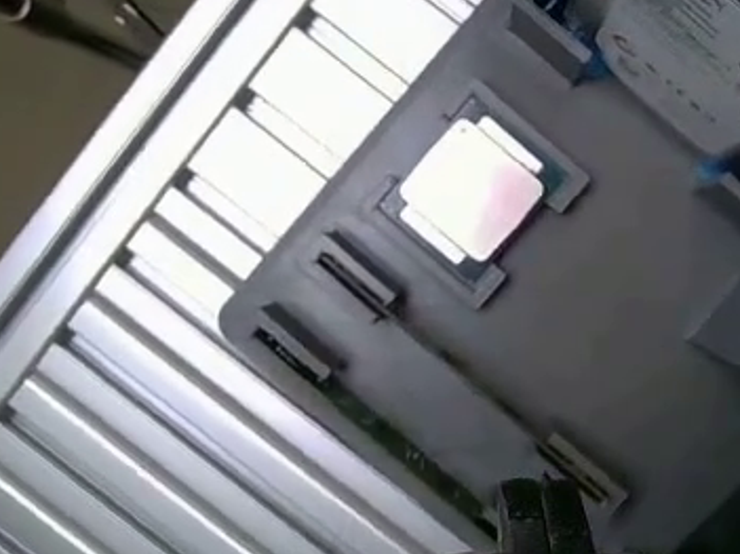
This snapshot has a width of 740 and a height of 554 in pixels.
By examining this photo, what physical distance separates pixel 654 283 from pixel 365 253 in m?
0.110

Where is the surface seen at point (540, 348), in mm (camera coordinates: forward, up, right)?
(312, -27, 65)

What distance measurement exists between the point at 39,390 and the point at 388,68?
19.2 cm

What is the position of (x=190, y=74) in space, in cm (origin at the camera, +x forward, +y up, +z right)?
(34.1, 8.1, -7.1)

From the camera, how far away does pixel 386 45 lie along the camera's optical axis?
0.325 m

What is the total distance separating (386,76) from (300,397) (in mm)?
130

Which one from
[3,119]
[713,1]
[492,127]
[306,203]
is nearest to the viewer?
[713,1]

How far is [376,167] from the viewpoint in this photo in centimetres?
31.9

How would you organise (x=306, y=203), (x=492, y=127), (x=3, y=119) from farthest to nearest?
(x=3, y=119) > (x=306, y=203) > (x=492, y=127)

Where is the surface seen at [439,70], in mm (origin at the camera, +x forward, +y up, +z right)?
(315, 79, 27)

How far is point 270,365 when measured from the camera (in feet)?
1.063

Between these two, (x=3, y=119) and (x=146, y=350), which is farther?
(x=3, y=119)

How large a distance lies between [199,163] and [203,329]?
6.6 cm

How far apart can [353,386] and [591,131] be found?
133mm

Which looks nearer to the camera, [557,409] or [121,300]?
[557,409]

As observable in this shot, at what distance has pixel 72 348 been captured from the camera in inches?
13.92

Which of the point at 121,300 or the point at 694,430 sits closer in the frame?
the point at 694,430

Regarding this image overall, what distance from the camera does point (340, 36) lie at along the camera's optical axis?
0.330 metres

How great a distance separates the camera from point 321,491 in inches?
13.28

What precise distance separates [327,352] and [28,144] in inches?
41.91

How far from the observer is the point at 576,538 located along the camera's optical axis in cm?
12.8

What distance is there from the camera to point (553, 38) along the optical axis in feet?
0.896

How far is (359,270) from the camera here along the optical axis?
297 millimetres
